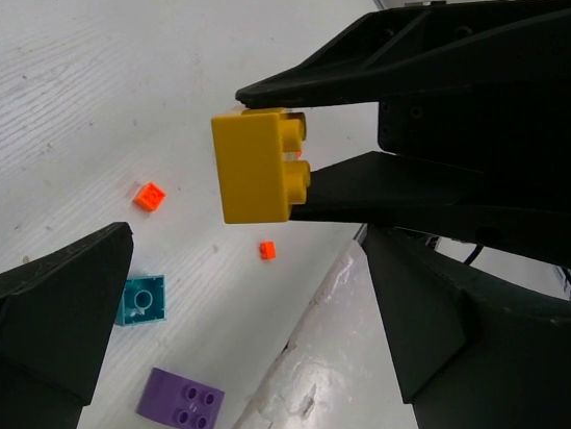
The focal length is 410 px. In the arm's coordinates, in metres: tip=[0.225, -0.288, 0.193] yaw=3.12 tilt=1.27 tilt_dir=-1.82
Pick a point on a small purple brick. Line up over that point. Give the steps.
Small purple brick: pixel (174, 401)
Going straight down, the gripper lands at: (245, 230)
Error right in the image: about 0.059 m, ignoring height (the point only appears left of the landing spot because of the viewpoint)
Error up in the image: about -0.089 m
Image right, in the arm's axes = (cos(yaw), sin(yaw)) = (cos(3.12), sin(3.12)) = (-1.000, 0.022)
Image up, in the arm's axes = (-sin(yaw), cos(yaw)) = (-0.022, -1.000)
Move = error right * image right + error up * image up = 0.059 * (-1.000, 0.022) + (-0.089) * (-0.022, -1.000) = (-0.057, 0.090) m
Target = tip + move = (0.225, -0.288) + (-0.057, 0.090) = (0.168, -0.198) m
Length of the move = sqrt((-0.057)^2 + 0.090^2) = 0.107 m
Lined up to begin with (within 0.02 m)? 0.107 >= 0.02, so no
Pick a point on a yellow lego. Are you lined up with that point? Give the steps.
Yellow lego: pixel (262, 182)
Going straight down, the gripper lands at: (245, 230)
Error right in the image: about -0.014 m, ignoring height (the point only appears right of the landing spot because of the viewpoint)
Error up in the image: about 0.008 m
Image right, in the arm's axes = (cos(yaw), sin(yaw)) = (cos(3.12), sin(3.12)) = (-1.000, 0.022)
Image up, in the arm's axes = (-sin(yaw), cos(yaw)) = (-0.022, -1.000)
Move = error right * image right + error up * image up = -0.014 * (-1.000, 0.022) + 0.008 * (-0.022, -1.000) = (0.014, -0.008) m
Target = tip + move = (0.225, -0.288) + (0.014, -0.008) = (0.239, -0.296) m
Length of the move = sqrt(0.014^2 + (-0.008)^2) = 0.016 m
Lined up (within 0.02 m)? 0.016 < 0.02, so yes
